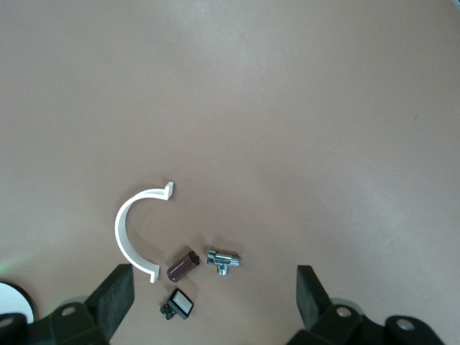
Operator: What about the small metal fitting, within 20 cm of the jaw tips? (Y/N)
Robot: N
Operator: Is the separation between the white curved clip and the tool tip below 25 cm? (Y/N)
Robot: N
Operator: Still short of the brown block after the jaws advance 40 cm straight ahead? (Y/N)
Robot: N
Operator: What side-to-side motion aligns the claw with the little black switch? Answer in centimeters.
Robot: left by 9.3 cm
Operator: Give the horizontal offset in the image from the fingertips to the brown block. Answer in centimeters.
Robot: left by 7.9 cm
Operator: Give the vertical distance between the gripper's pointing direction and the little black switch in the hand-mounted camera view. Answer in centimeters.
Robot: down by 21.5 cm
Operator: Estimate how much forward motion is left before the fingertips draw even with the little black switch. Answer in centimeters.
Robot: 34.2 cm
